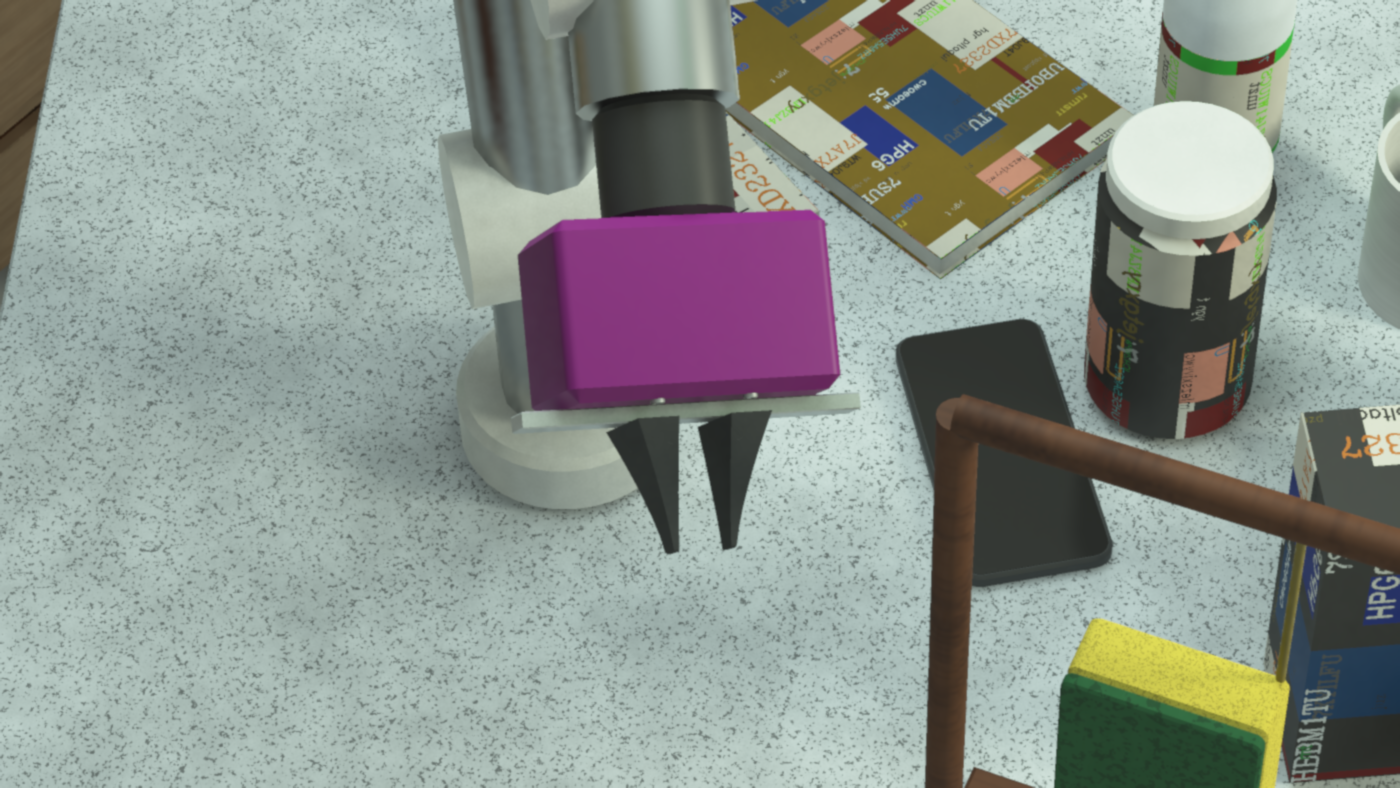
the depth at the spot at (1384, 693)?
~1.51m

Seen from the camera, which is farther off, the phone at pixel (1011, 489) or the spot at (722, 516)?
The phone at pixel (1011, 489)

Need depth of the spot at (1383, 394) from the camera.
~1.69m

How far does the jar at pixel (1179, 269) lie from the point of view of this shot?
~1.58m

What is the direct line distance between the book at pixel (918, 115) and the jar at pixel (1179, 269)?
~0.25m

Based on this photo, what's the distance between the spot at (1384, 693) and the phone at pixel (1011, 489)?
~0.21m

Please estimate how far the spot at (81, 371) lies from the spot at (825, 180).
~0.36m

